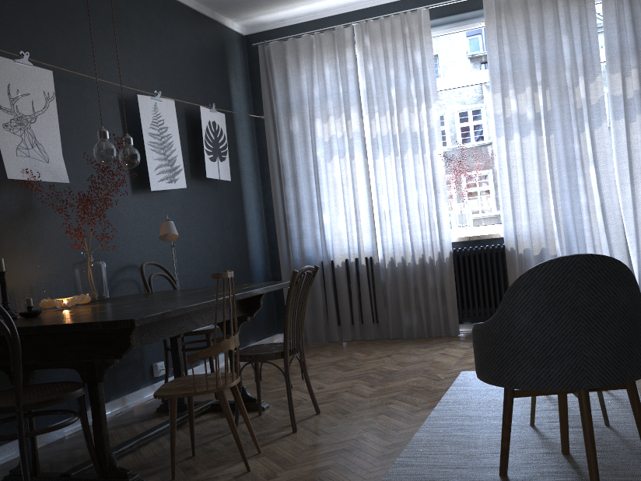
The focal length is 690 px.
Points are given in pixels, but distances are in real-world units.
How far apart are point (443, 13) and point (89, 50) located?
3.03 meters

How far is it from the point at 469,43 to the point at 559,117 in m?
1.13

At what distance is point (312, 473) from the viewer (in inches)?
110

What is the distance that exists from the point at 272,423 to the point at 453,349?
80.0 inches

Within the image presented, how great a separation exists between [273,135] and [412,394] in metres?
3.22

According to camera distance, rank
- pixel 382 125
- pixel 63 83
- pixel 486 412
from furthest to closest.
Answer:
pixel 382 125
pixel 63 83
pixel 486 412

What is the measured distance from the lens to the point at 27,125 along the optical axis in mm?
3760

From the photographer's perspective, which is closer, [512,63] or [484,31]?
[512,63]

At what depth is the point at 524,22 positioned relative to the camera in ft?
18.3

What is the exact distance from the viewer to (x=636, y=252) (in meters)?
5.32

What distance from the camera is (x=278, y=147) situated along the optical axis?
6.37m

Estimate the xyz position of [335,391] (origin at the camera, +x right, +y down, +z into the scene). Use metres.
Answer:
(0.09, 0.93, 4.23)

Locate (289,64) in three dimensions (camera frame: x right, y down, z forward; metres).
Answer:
(-0.28, -1.59, 6.34)

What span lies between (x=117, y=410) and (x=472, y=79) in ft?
13.2

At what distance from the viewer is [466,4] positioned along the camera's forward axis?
5.90 m

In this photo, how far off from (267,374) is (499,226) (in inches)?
97.2

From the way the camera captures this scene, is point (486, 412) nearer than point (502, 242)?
Yes

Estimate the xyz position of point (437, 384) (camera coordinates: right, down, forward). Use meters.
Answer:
(0.71, 0.87, 4.14)

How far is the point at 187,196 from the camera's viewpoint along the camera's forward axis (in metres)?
5.40

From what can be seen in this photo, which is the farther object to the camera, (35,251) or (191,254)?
(191,254)

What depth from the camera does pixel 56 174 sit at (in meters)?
3.90

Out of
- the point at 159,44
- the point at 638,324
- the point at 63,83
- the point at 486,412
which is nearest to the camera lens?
the point at 638,324

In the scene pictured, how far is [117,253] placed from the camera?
4.51 m
